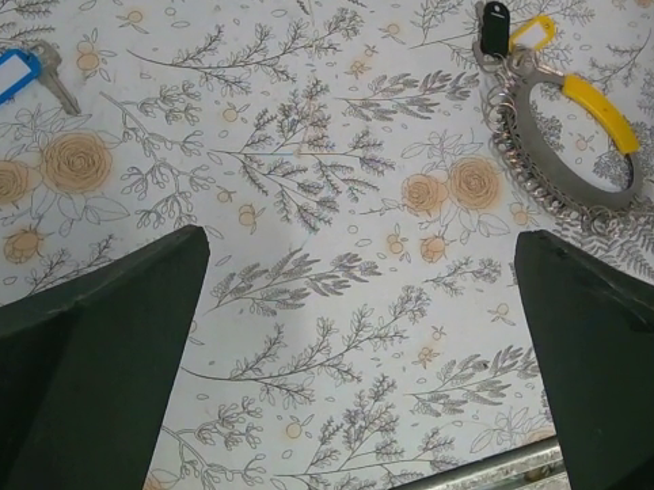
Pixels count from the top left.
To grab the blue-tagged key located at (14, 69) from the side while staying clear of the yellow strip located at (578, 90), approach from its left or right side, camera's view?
Left.
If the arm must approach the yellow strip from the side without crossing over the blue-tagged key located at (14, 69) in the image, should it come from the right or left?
Right.
